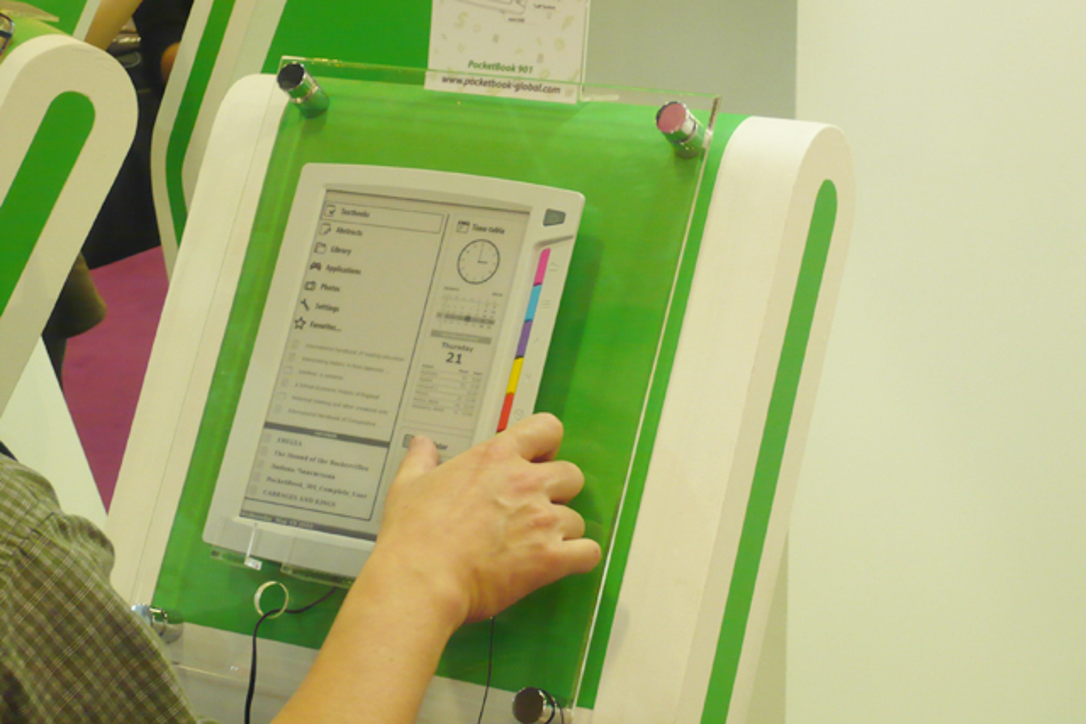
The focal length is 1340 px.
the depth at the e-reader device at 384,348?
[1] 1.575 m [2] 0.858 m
[2] 0.858 m
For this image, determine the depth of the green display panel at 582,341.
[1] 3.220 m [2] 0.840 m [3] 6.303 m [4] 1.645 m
[2] 0.840 m
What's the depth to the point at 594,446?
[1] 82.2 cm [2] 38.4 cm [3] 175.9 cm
[1] 82.2 cm
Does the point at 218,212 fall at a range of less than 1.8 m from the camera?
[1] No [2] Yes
[2] Yes
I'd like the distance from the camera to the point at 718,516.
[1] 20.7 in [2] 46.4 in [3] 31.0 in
[3] 31.0 in
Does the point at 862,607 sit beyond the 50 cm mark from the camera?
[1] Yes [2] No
[1] Yes
